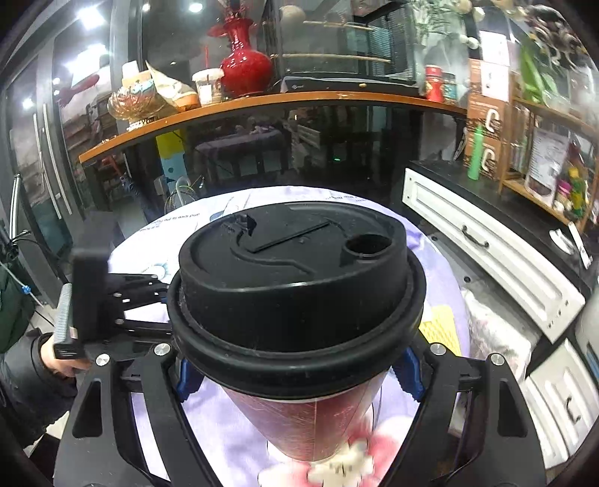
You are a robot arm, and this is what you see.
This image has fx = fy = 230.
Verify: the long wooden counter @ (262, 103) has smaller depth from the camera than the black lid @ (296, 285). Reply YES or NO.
NO.
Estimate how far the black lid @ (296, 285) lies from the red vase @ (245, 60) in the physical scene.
Around 99.0 cm.
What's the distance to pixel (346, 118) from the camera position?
Around 171.1 cm.
